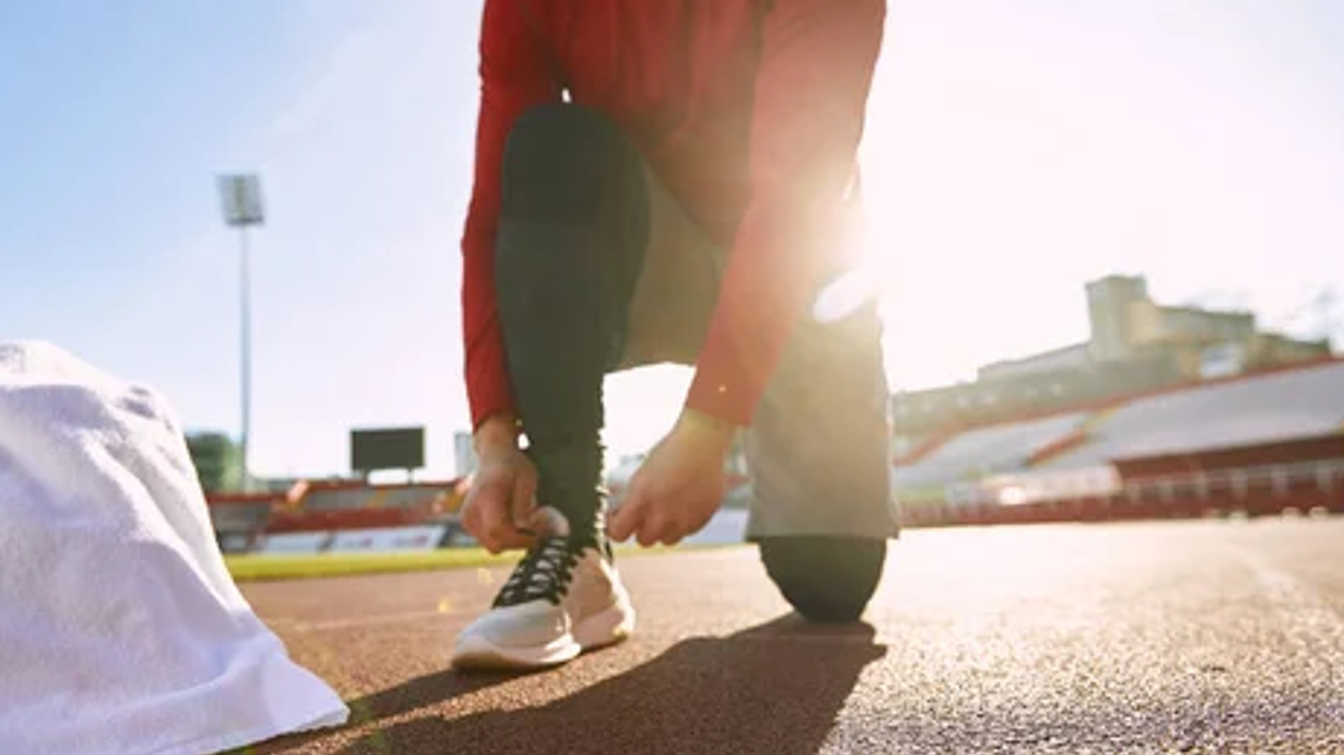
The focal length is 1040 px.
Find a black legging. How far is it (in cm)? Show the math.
Position in the image: (567, 292)
Opposite edges: (572, 106), (572, 526)
Span in the image = 526 - 106 = 420 px
Real span ≈ 43.9 cm
Depth = focal length × real span / span in the image = 1040 × 43.9 / 420 = 108.7 cm
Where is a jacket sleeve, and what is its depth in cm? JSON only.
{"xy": [497, 118], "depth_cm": 114.0}
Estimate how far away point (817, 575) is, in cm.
118.2
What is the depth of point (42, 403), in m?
0.890
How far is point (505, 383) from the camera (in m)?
1.095
